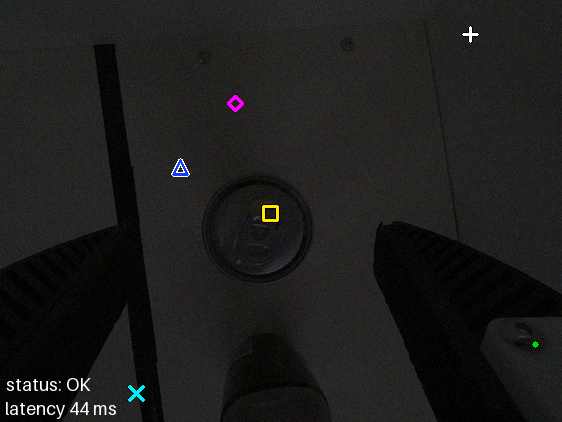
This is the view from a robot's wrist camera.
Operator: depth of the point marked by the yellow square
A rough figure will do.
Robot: roughly 172 millimeters
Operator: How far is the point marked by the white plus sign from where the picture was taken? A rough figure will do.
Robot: roughly 291 millimeters
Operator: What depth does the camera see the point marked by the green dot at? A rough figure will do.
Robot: roughly 59 millimeters
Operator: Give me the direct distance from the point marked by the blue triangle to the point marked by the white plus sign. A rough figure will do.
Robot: roughly 278 millimeters
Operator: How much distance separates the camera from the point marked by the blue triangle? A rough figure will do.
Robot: roughly 315 millimeters
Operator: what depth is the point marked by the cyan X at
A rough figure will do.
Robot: roughly 302 millimeters
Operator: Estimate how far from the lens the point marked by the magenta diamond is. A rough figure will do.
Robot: roughly 323 millimeters
